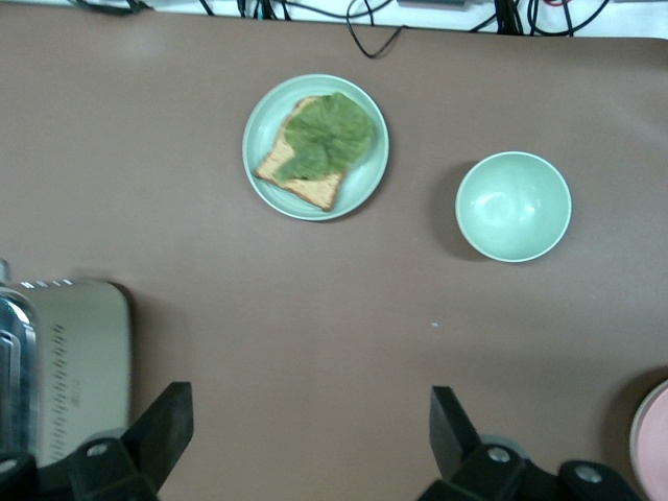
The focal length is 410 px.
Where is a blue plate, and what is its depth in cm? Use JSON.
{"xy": [277, 104], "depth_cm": 56.3}
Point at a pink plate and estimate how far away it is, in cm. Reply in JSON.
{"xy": [650, 422], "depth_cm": 48.1}
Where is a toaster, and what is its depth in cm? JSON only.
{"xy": [64, 328], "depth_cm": 46.3}
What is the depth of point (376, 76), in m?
0.561
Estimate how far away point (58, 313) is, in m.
0.462
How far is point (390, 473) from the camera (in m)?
0.553
